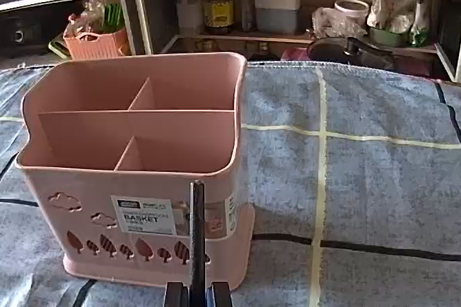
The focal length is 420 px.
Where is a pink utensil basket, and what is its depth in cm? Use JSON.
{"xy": [120, 133], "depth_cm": 28.2}
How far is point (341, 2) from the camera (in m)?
1.392
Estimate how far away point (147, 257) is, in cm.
29.9
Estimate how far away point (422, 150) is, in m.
0.388
